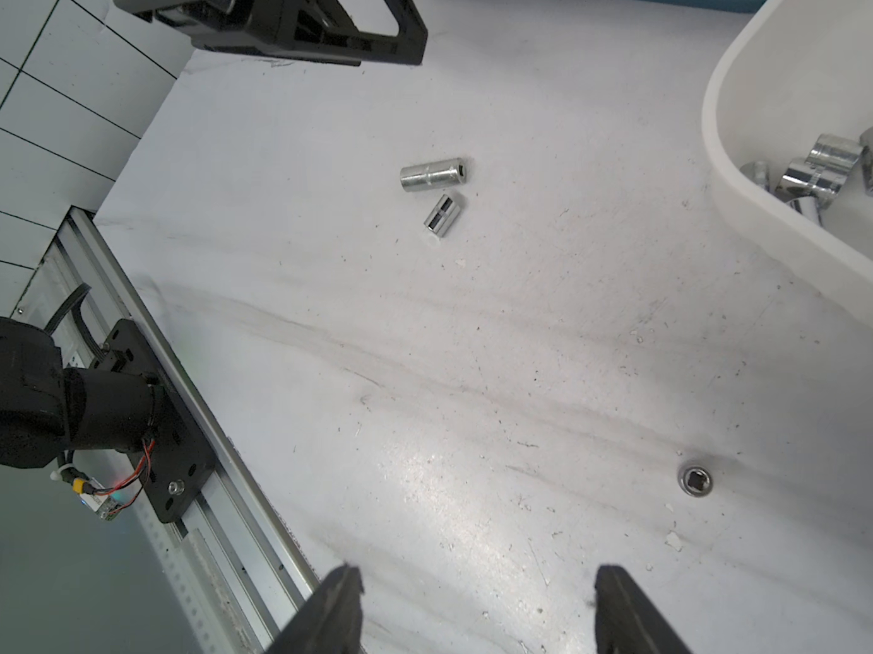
the storage box at x=806, y=244 offset above or below gripper aim (wrist camera) - 4.6 cm up
end effector approach offset of the storage box at x=806, y=244 - 11.2 cm
the storage box at x=806, y=244 sideways correction - 13.3 cm right
